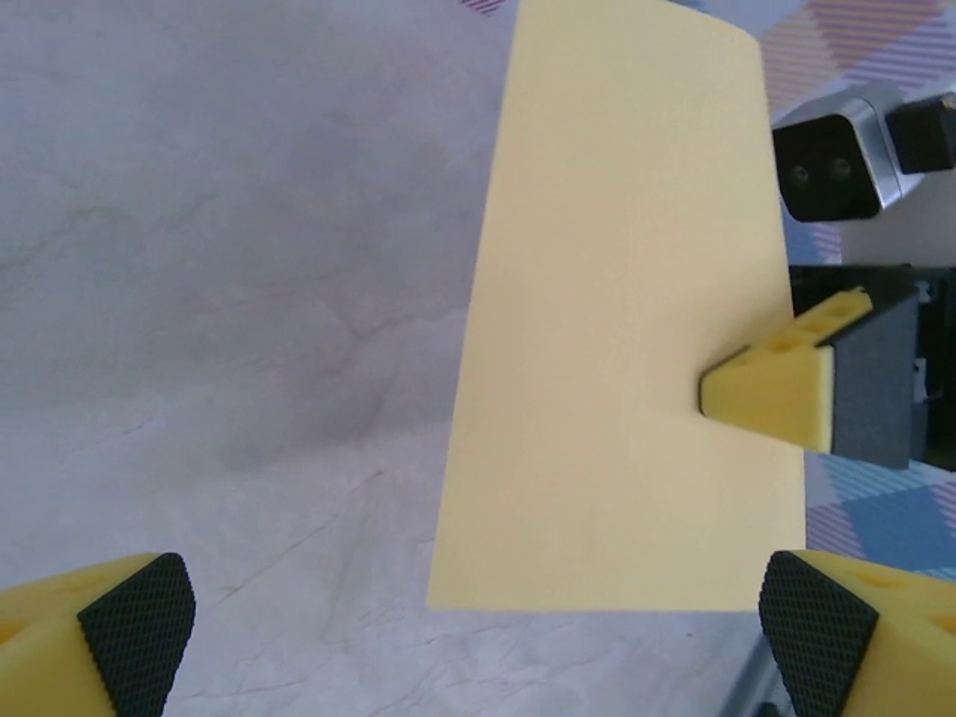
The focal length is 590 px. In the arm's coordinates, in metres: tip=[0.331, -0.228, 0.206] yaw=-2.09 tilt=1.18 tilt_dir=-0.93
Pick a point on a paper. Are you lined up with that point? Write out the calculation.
Paper: at (632, 257)
Where the gripper would land if lowered vertically: (108, 659)
Gap right in the picture: about 0.068 m
Gap up in the picture: about 0.107 m
Picture right, in the arm's axes = (cos(yaw), sin(yaw)) = (cos(-2.09), sin(-2.09)) = (-0.496, -0.868)
Picture up, in the arm's axes = (-sin(yaw), cos(yaw)) = (0.868, -0.496)
Move = gap right * picture right + gap up * picture up = 0.068 * (-0.496, -0.868) + 0.107 * (0.868, -0.496) = (0.059, -0.112) m
New position = tip + move = (0.331, -0.228) + (0.059, -0.112) = (0.390, -0.340) m
Distance to move = sqrt(0.059^2 + (-0.112)^2) = 0.127 m
Lined up (within 0.02 m)? 0.127 >= 0.02, so no
